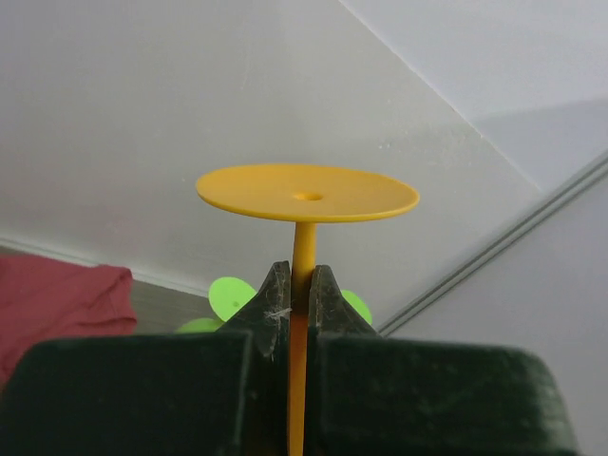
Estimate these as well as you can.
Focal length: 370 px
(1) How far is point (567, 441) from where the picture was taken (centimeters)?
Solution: Looks like 2.9 cm.
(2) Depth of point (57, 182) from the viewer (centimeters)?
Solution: I'd say 56.4 cm.
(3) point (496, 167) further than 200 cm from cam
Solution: no
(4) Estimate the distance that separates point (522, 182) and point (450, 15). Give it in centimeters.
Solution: Best guess: 42.2 cm.
